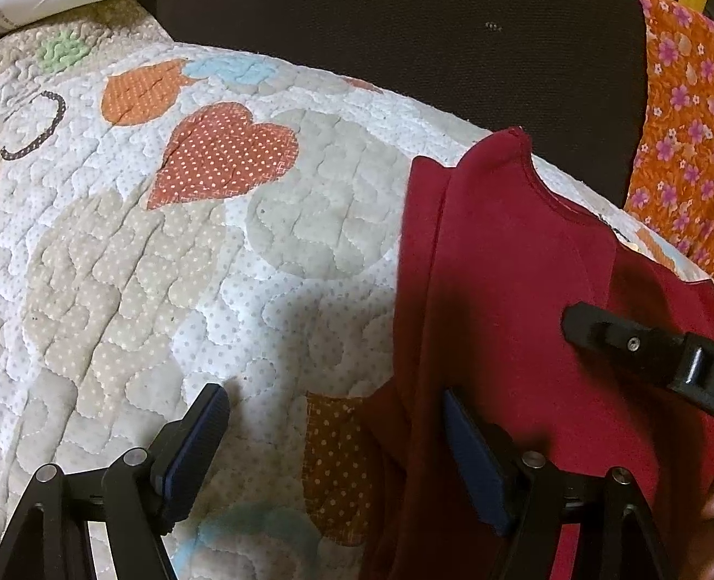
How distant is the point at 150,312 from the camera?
12.5cm

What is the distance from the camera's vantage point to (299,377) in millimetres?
133

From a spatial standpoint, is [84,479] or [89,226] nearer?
[84,479]

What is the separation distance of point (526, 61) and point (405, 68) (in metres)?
0.129

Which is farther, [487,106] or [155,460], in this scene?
[487,106]

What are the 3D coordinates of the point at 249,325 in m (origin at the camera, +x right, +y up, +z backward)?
(-0.045, -0.015, -0.137)

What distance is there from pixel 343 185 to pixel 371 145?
0.157ft

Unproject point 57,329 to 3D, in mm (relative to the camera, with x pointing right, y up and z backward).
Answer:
(-132, -15, -105)

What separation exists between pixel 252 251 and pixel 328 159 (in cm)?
8.1

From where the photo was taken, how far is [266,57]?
275mm

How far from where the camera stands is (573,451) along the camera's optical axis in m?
0.112

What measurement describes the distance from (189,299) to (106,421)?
0.064 metres

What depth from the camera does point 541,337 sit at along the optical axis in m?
0.134

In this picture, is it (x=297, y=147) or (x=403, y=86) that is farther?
(x=403, y=86)

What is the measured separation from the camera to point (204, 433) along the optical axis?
0.086 m

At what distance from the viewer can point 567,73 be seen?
0.247 metres

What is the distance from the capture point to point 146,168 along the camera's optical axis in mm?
158
